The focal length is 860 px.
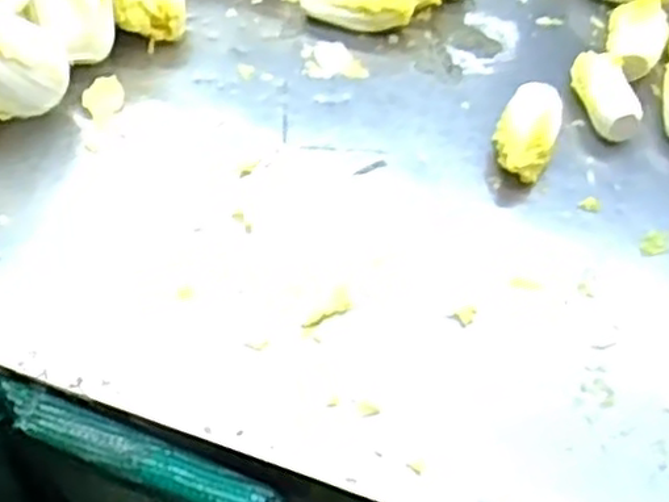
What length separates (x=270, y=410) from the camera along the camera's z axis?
0.60 metres

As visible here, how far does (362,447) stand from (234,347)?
124mm

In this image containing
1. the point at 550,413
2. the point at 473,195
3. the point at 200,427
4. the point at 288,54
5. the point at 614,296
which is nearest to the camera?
the point at 200,427

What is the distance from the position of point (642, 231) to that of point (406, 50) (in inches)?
11.85

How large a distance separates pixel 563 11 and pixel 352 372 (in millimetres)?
545

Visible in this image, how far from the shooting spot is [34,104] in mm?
776

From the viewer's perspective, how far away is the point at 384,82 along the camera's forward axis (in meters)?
0.86

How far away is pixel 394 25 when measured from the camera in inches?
34.34

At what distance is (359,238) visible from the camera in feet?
2.38

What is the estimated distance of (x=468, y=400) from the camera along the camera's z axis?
2.119 ft

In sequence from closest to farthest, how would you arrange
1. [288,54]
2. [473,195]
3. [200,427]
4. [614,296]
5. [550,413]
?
[200,427] → [550,413] → [614,296] → [473,195] → [288,54]

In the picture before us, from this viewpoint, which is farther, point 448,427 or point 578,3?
point 578,3

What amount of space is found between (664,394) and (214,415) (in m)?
0.34

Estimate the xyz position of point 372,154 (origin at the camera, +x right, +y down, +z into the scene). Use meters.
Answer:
(0.035, -0.087, 0.789)

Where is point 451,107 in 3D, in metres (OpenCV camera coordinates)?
(0.114, -0.139, 0.845)

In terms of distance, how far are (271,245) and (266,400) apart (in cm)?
15.5

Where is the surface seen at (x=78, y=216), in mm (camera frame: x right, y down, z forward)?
(-217, -29, 740)

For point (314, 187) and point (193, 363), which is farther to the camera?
point (314, 187)

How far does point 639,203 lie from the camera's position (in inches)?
30.28

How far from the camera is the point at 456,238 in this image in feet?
2.46

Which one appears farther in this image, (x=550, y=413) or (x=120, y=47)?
(x=120, y=47)

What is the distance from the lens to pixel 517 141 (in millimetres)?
754
